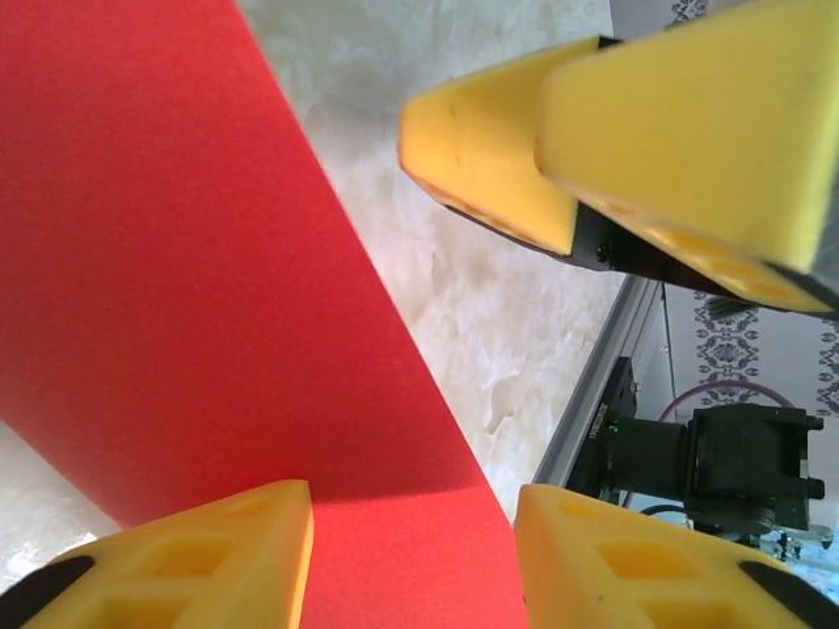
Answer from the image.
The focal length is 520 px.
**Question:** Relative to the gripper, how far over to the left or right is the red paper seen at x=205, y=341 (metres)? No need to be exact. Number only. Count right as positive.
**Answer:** -0.03

